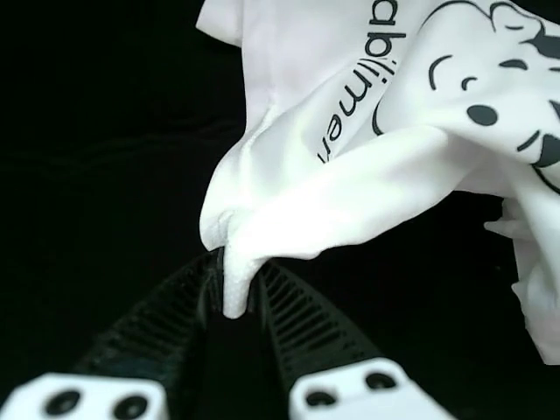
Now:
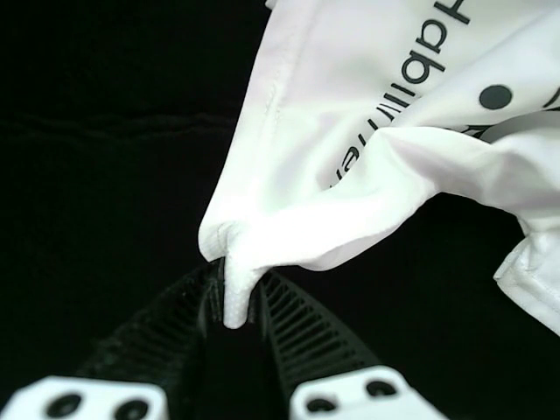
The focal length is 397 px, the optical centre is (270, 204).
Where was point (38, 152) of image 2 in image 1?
[19, 197]
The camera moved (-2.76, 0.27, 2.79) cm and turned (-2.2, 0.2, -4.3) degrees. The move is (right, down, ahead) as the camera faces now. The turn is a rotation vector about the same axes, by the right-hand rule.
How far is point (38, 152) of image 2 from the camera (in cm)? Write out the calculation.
Match in image 1: (19, 197)
Lens distortion: small
Without the rotation = (19, 197) rotated by (2.2, -0.2, 4.3) degrees = (18, 163)
Parallax in x = 18 - 38 = -20 px
Pixels from centre = 18 - 270 = -252 px
Depth = (focal length * move right - pixels from centre * move ahead) / parallax = (397 * (-2.76) - (-252) * 2.79) / (-20) = (-1095.72 - (-703.08)) / (-20) = -392.64 / (-20) = 19.6 cm
